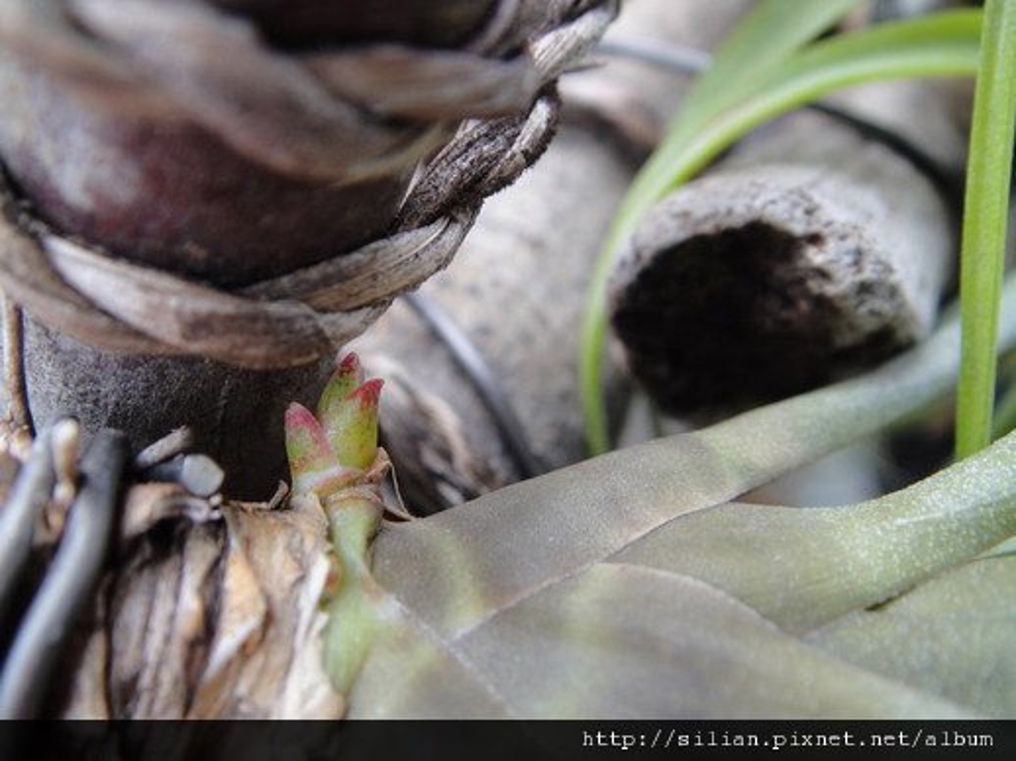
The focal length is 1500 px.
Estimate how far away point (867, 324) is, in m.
0.097
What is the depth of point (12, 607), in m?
0.064
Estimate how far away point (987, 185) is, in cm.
8.5
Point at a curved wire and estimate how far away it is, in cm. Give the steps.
Location: (479, 381)
Edge pixels: (420, 293), (540, 473)
Size in the image = √((540 - 420)² + (473 - 293)²) = 216 px
True size ≈ 1.6 cm
Distance = focal length × true size / size in the image = 1500 × 1.6 / 216 = 11.1 cm
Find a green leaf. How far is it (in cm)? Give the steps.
Location: (756, 108)
Edge pixels: (579, 371), (967, 10)
Size in the image = √((967 - 579)² + (371 - 10)²) = 530 px
True size ≈ 3.7 cm
Distance = focal length × true size / size in the image = 1500 × 3.7 / 530 = 10.5 cm
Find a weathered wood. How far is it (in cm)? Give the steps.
Location: (789, 263)
Edge pixels: (632, 365), (962, 150)
Size in the image = √((962 - 632)² + (365 - 150)²) = 394 px
True size ≈ 2.6 cm
Distance = focal length × true size / size in the image = 1500 × 2.6 / 394 = 9.9 cm
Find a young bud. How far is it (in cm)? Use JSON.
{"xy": [308, 452], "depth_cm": 7.1}
